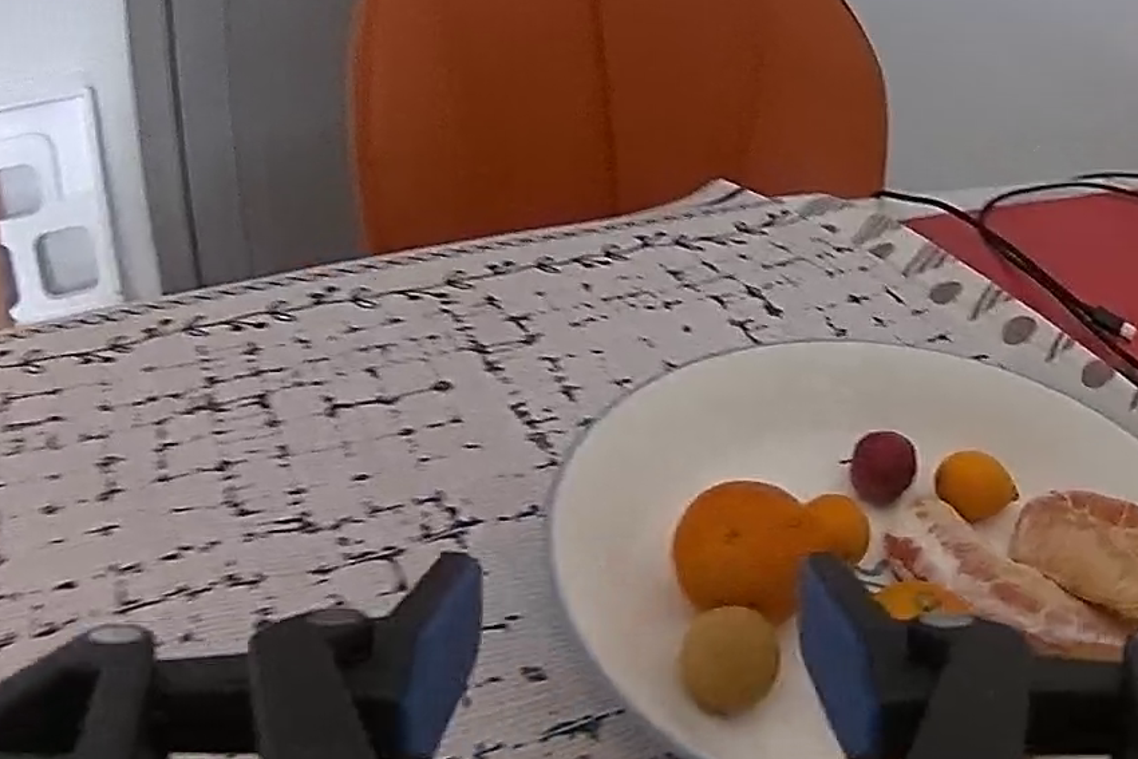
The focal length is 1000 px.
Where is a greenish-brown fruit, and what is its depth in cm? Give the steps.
Pixel: (730, 657)
Opposite edges: (676, 663), (781, 663)
Span in the image = 781 - 676 = 105 px
Actual span ~ 2.7 cm
Depth = focal length * actual span / span in the image = 1000 * 2.7 / 105 = 25.7 cm
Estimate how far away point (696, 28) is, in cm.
81.6
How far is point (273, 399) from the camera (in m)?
0.361
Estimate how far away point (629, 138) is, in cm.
82.2
